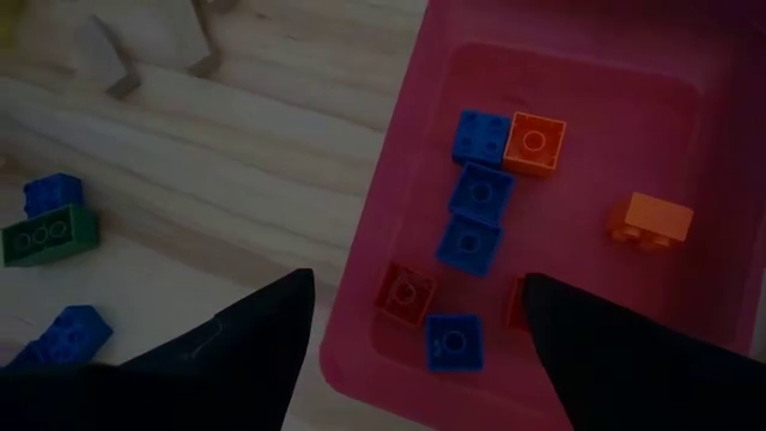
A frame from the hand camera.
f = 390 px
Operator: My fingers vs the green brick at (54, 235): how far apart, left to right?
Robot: Taken left-right from the claw, the green brick at (54, 235) is located 26.6 cm left.
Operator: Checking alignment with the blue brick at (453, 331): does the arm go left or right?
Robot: From the hand's current position, the blue brick at (453, 331) is to the right.
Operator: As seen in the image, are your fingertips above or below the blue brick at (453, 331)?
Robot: The fingertips appear above the blue brick at (453, 331) in the image.
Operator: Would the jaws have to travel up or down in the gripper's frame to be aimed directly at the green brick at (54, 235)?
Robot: In the gripper's frame, pointing straight at the green brick at (54, 235) requires the gripper to move down.
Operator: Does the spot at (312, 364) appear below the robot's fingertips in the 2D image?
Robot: Yes.
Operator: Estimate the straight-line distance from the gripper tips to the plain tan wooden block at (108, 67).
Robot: From the fingertips, the distance to the plain tan wooden block at (108, 67) comes to 35.9 cm.
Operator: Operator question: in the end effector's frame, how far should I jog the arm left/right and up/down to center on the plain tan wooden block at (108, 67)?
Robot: In the gripper's frame, pointing the fingers straight at the plain tan wooden block at (108, 67) calls for a shift of 24.7 cm left and 5.9 cm up.
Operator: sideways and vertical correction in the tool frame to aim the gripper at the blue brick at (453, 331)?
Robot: The alignment correction needed for the blue brick at (453, 331) in the gripper's own frame is 2.9 cm right and 9.0 cm down.
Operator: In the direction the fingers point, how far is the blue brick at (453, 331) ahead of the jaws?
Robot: The forward offset of the blue brick at (453, 331) from the gripper's fingertips along the gripper's pointing direction is 9.9 cm.
